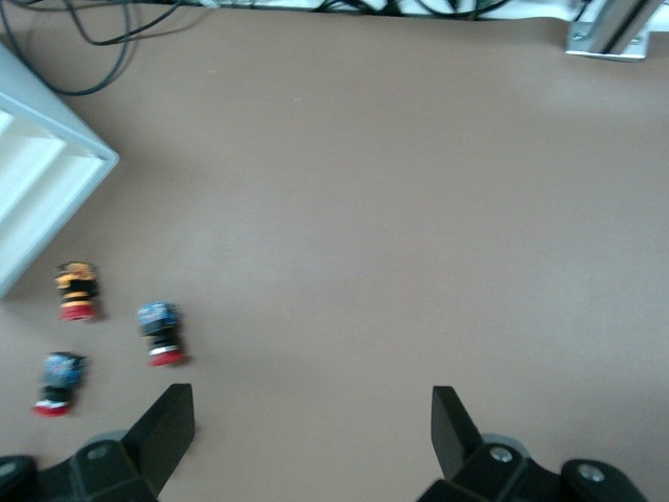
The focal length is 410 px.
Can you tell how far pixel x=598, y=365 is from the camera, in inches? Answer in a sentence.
Measured from the camera, pixel x=598, y=365 is 16.9 in away.

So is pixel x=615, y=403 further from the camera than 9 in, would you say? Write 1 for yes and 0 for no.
1

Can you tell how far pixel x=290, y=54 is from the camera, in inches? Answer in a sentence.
From the lens, pixel x=290, y=54 is about 21.6 in away.

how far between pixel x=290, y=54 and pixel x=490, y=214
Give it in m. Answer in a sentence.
Pixel x=290, y=54 and pixel x=490, y=214 sit about 0.341 m from each other.

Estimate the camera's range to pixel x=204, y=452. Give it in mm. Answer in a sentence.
Seen from the camera, pixel x=204, y=452 lies at a depth of 500 mm.

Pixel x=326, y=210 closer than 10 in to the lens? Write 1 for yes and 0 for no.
0

